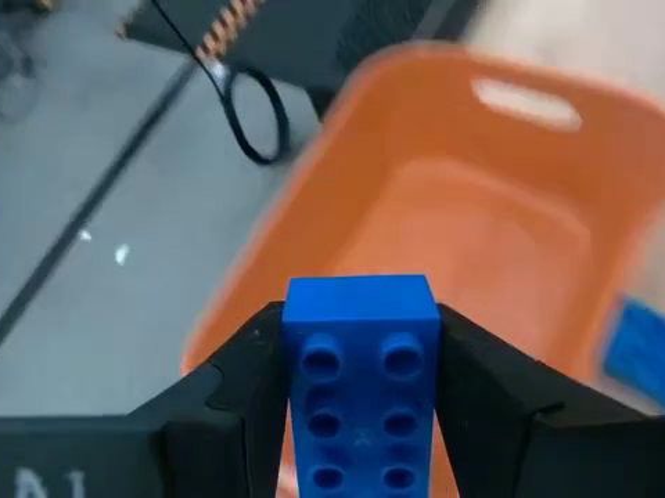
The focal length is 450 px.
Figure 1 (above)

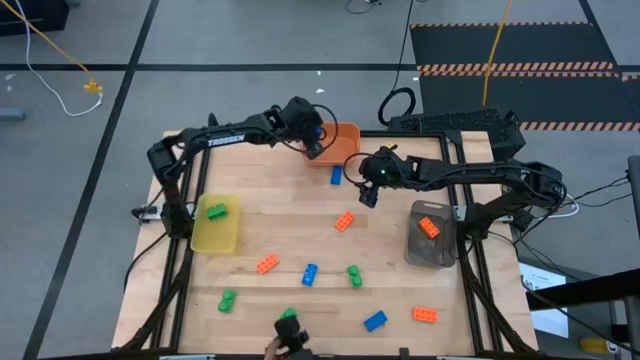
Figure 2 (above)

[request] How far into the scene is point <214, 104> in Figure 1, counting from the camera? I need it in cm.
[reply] 155 centimeters.
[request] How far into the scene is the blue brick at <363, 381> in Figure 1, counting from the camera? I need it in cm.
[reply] 9 centimeters.
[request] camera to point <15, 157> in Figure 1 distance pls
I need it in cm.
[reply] 170 centimeters.
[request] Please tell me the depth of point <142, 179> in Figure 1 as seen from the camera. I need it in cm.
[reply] 151 centimeters.
